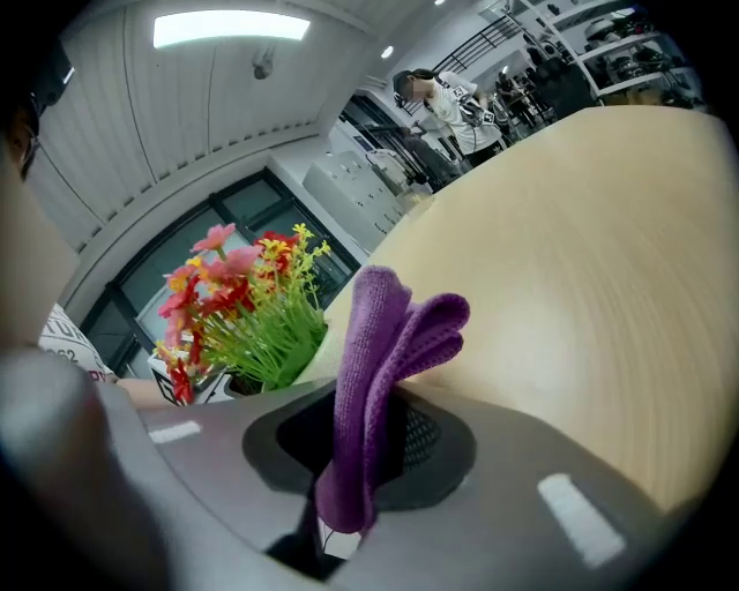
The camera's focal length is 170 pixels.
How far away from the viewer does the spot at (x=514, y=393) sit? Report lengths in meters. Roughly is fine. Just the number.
0.09
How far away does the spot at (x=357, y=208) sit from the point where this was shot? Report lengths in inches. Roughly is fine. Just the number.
82
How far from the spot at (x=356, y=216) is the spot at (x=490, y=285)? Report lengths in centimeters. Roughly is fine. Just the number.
225
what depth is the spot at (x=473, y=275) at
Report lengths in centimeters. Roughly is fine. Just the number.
21
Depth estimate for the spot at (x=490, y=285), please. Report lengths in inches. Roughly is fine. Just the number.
7
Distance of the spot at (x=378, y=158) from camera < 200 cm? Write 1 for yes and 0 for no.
0
